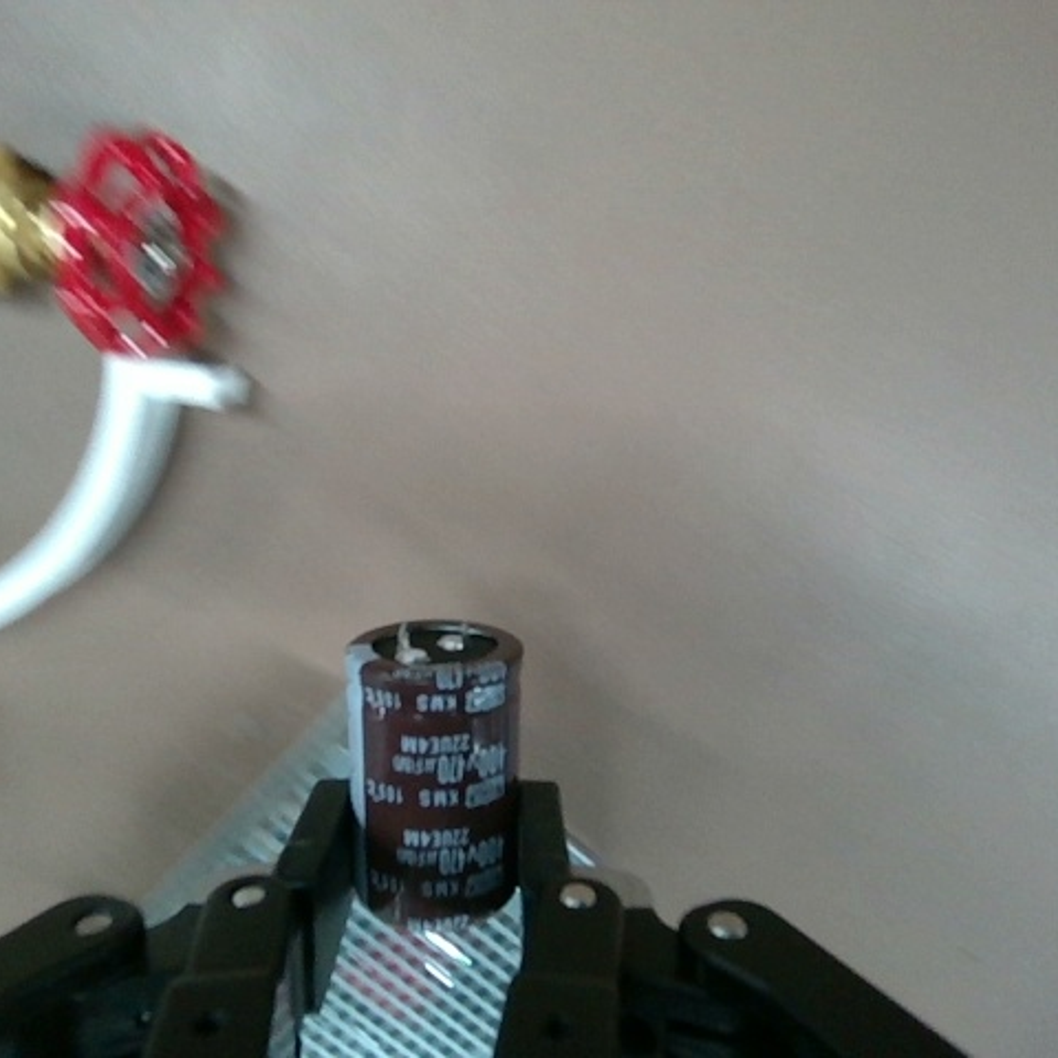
closer one? the red-handled valve / the dark brown electrolytic capacitor
The dark brown electrolytic capacitor.
Ignore everything else; how wide is the dark brown electrolytic capacitor? A rough figure will do.
3 cm.
The dark brown electrolytic capacitor — how long is it? A rough figure will do.
5 cm.
